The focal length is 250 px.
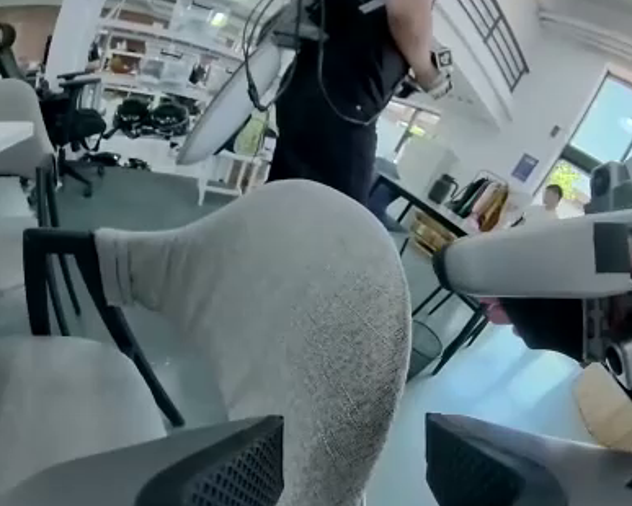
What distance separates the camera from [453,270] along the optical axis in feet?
0.325

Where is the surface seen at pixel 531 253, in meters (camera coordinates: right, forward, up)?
(0.086, 0.078, 0.003)

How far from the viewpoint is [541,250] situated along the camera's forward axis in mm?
75

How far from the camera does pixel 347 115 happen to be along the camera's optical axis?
0.706m

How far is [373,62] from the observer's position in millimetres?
617

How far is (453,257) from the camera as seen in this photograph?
99mm

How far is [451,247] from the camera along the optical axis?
101mm

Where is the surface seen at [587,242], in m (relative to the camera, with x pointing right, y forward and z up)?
(0.111, 0.067, 0.009)

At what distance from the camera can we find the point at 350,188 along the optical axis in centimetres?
83.4

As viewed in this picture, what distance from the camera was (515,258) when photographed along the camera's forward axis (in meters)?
0.082

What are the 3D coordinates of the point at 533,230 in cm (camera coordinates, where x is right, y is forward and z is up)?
(8.9, 8.0, 1.3)

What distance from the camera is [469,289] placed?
0.096 meters
